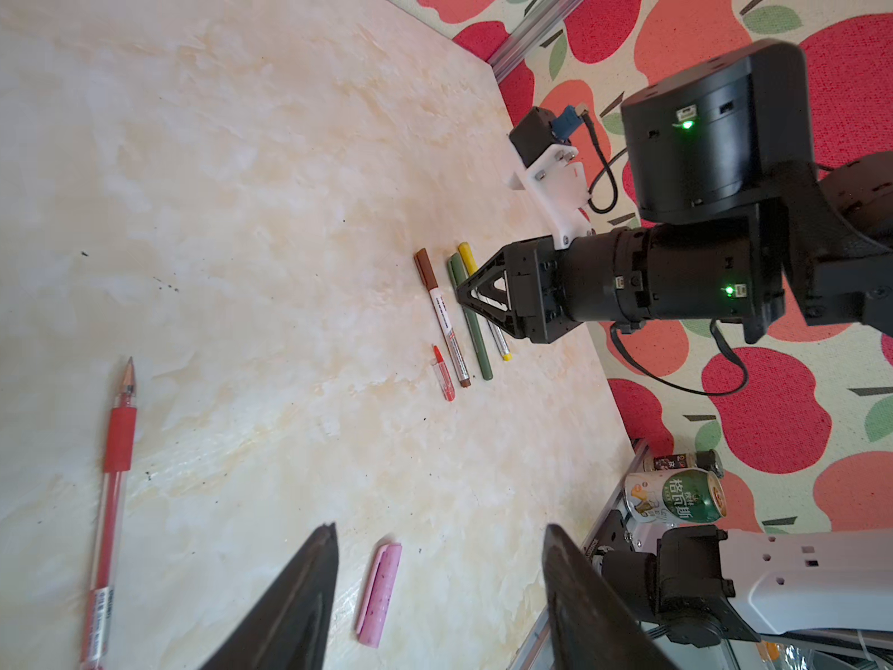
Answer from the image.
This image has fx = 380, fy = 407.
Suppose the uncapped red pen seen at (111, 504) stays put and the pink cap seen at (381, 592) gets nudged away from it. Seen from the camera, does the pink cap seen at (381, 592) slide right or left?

right

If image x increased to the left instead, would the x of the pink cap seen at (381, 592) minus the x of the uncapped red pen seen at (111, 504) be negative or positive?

negative

